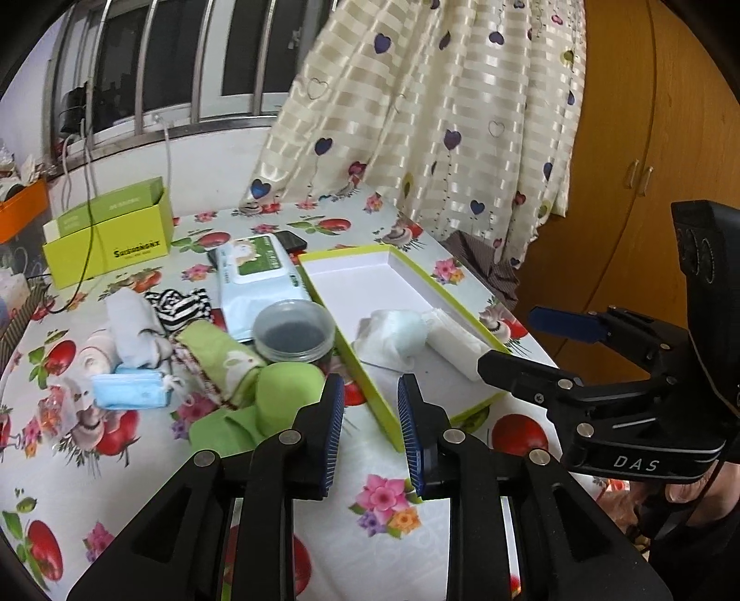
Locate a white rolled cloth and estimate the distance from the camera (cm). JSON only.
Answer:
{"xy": [456, 345], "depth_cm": 28.3}

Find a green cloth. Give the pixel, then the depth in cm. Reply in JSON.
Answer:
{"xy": [273, 393], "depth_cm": 17.7}

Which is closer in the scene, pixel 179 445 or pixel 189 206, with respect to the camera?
pixel 179 445

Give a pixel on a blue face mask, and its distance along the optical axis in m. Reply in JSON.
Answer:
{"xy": [130, 391], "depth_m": 0.181}

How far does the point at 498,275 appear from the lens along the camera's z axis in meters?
0.671

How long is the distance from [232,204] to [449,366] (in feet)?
1.912

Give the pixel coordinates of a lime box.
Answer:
(109,236)

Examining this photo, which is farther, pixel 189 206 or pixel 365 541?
pixel 189 206

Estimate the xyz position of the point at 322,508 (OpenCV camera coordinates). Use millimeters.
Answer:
(-33, 144, 169)

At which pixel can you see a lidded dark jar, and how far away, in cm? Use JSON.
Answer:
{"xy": [294, 331], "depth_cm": 22.9}

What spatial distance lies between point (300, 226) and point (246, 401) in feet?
1.372

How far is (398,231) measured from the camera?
52.0cm

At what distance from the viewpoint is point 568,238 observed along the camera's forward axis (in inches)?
31.18

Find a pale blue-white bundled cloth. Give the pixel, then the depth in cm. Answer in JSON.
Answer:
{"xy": [398, 331], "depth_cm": 26.8}

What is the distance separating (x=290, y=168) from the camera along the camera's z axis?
1.816ft

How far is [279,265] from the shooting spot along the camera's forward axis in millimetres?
293

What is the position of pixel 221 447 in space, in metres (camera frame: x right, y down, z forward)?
(-0.116, 0.109, 0.185)

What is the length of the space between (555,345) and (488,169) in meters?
0.681

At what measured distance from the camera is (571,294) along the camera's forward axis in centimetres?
82.4

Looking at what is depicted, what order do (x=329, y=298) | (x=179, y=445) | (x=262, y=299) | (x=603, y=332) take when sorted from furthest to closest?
(x=329, y=298), (x=262, y=299), (x=179, y=445), (x=603, y=332)

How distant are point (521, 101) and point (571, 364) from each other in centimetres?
89.9

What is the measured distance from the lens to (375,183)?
0.677 m

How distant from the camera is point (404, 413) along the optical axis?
3.96 inches
